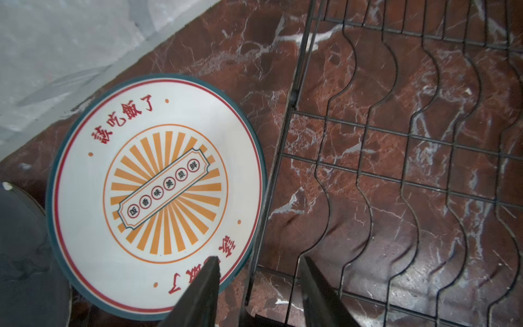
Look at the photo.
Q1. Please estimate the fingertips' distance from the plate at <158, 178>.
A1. 13.8 cm, roughly.

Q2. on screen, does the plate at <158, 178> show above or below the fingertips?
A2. In the image, the plate at <158, 178> is above the fingertips.

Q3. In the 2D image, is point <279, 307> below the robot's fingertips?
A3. Yes.

